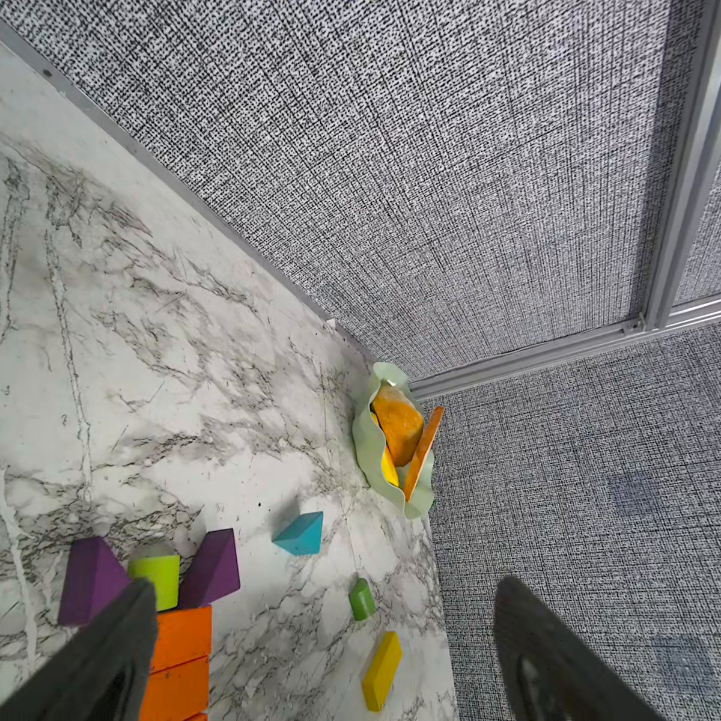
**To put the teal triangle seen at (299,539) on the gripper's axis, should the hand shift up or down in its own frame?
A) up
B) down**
B)

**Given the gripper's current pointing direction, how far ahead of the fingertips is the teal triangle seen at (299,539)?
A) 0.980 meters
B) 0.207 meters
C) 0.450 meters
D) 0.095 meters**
B)

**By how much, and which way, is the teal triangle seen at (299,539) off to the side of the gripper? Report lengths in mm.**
16 millimeters left

